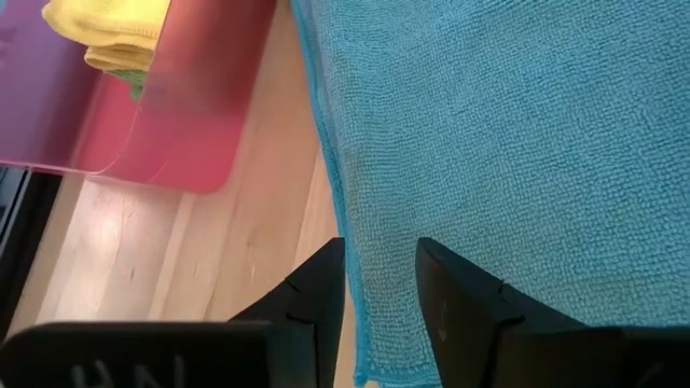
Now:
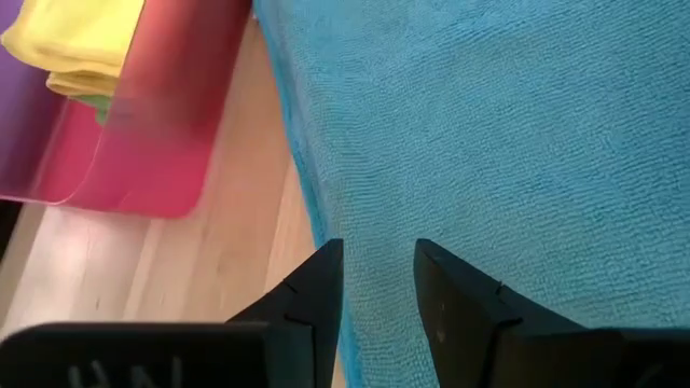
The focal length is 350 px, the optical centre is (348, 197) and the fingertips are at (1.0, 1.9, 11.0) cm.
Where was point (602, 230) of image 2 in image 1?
[626, 209]
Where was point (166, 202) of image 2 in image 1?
[198, 176]
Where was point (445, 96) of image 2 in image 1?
[473, 67]
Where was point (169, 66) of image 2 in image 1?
[203, 40]
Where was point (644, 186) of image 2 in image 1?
[677, 166]
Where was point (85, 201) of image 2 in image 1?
[122, 172]
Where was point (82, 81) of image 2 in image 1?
[118, 55]
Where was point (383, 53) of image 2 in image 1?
[411, 23]
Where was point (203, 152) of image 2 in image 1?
[235, 124]
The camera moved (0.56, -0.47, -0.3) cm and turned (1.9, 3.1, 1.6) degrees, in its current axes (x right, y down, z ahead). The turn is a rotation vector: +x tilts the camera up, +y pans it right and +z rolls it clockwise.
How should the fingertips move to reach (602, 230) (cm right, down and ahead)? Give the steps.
Match in image 1: (626, 209)
Lens distortion: too large to triangulate
Estimated depth ~ 12.8 cm
Right of the camera = (x - centre x) * depth / focal length = (602 - 348) * 12.8 / 350 = 9.3 cm
Down from the camera = (y - centre y) * depth / focal length = (230 - 197) * 12.8 / 350 = 1.2 cm
Offset = (right, down, depth) - fingertips = (9.3, 1.2, 12.8) - (1.0, 1.9, 11.0) = (8.3, -0.7, 1.8) cm
Between the fingers? no
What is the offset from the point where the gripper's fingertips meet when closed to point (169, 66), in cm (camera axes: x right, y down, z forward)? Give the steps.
Match in image 1: (203, 40)
Lens distortion: small, but the point shifts too little to triangulate reliably
Estimated depth ~ 17.5 cm
Right of the camera = (x - centre x) * depth / focal length = (169 - 348) * 17.5 / 350 = -8.9 cm
Down from the camera = (y - centre y) * depth / focal length = (66 - 197) * 17.5 / 350 = -6.5 cm
Offset = (right, down, depth) - fingertips = (-8.9, -6.5, 17.5) - (1.0, 1.9, 11.0) = (-9.9, -8.4, 6.5) cm
Between the fingers? no
